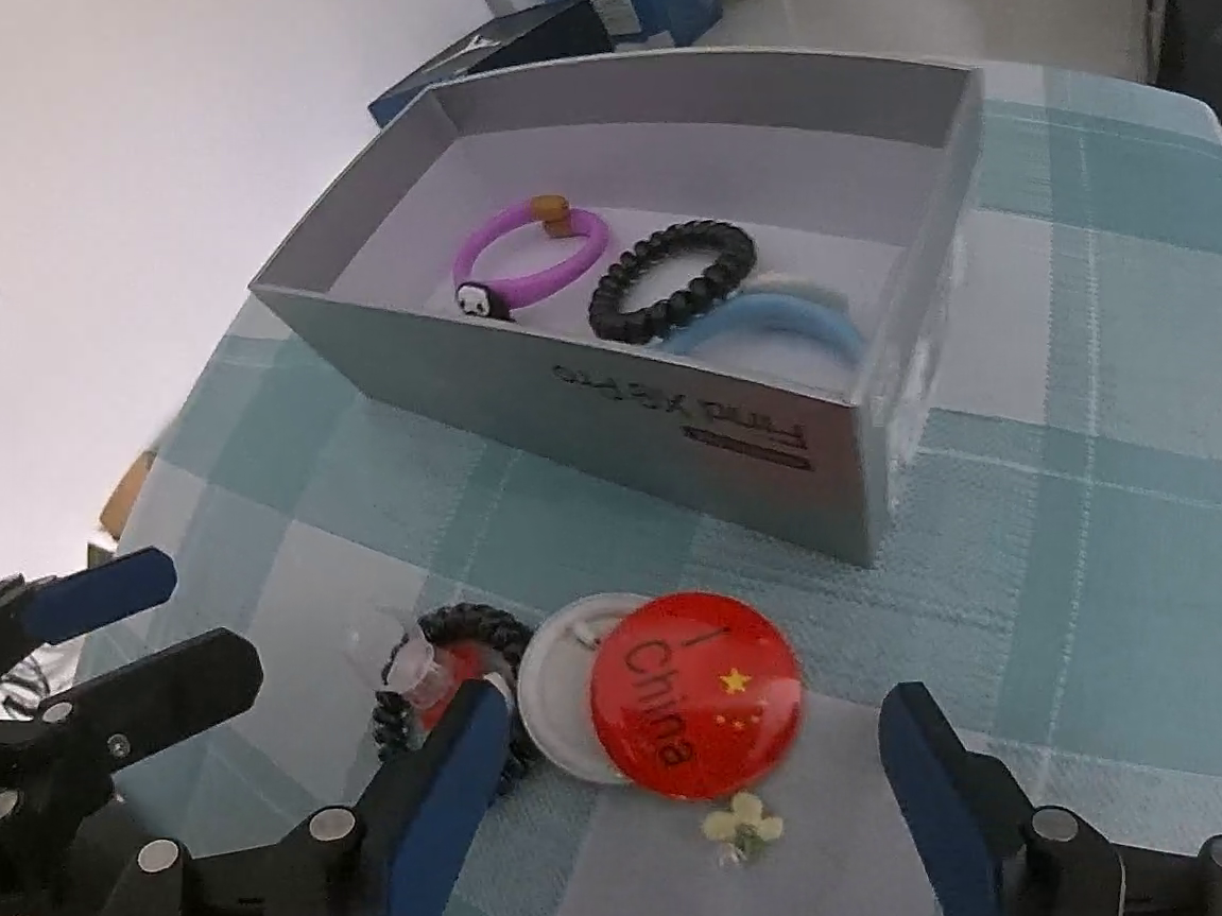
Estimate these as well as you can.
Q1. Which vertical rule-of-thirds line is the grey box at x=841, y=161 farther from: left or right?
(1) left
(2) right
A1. (1)

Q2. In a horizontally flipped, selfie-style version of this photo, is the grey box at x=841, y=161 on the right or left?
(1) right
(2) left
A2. (2)

